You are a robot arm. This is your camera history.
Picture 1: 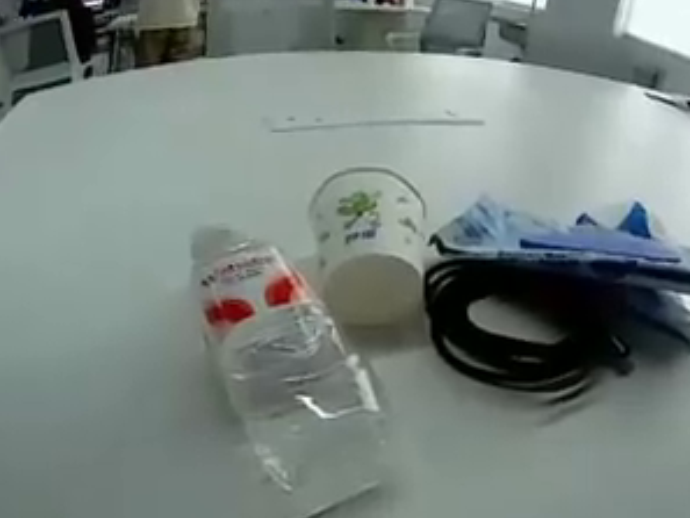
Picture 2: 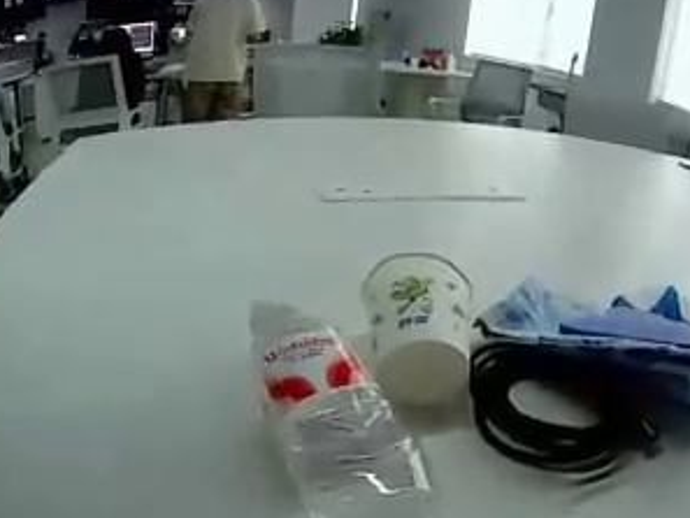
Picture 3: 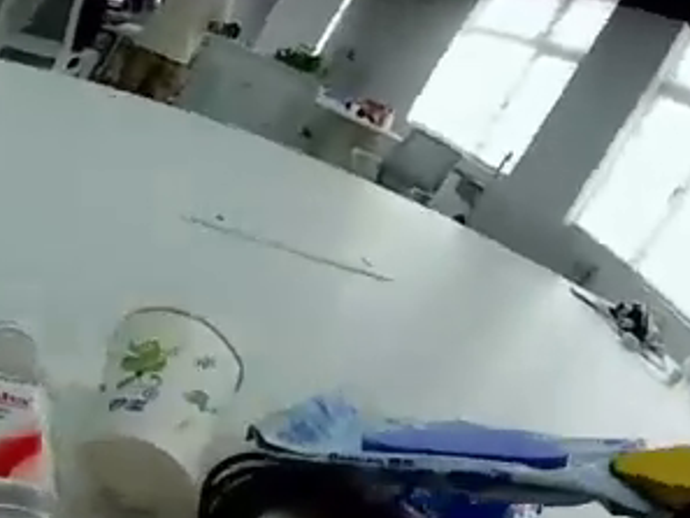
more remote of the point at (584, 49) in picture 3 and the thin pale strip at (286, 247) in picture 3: the point at (584, 49) in picture 3
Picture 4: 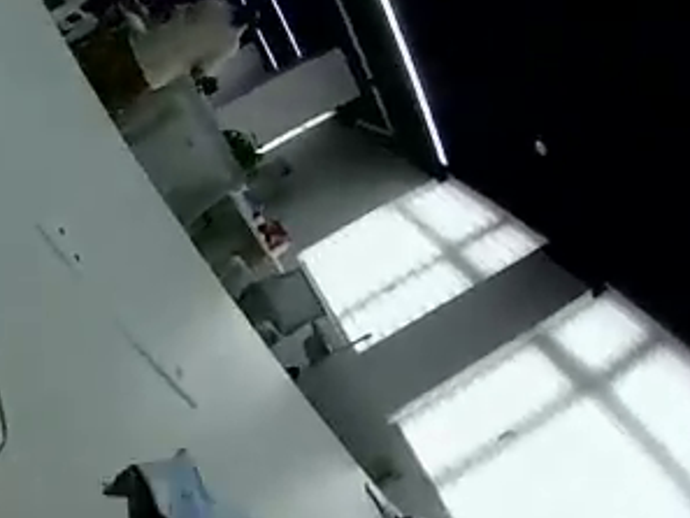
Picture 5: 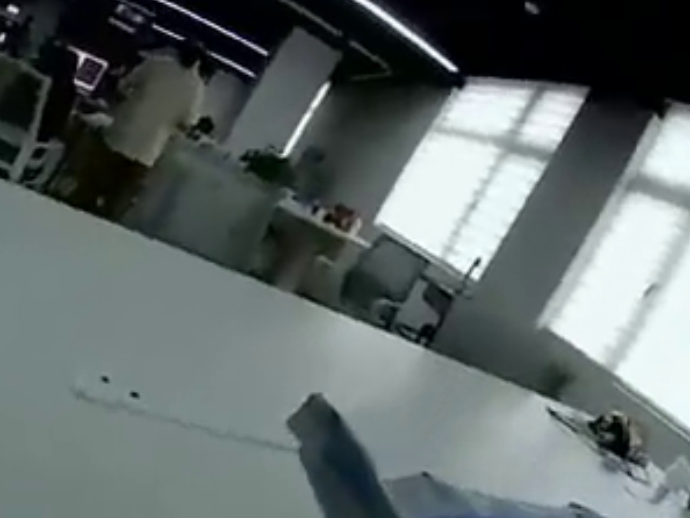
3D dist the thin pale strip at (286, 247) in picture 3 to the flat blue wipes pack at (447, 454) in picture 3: 390 millimetres
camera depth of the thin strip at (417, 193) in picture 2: 647 millimetres
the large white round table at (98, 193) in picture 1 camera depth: 426 millimetres
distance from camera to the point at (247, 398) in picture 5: 536 millimetres
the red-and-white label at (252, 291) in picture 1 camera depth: 209 millimetres
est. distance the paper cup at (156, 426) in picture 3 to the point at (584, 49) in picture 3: 3925 millimetres
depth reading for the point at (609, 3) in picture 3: 3052 millimetres
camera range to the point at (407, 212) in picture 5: 4626 millimetres
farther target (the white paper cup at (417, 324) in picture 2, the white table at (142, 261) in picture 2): the white table
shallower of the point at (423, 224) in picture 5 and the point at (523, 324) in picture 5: the point at (523, 324) in picture 5
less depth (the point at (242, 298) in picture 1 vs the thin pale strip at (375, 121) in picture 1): the point at (242, 298) in picture 1
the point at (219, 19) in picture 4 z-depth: 2477 millimetres
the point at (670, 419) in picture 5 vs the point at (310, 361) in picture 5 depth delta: 1173 millimetres
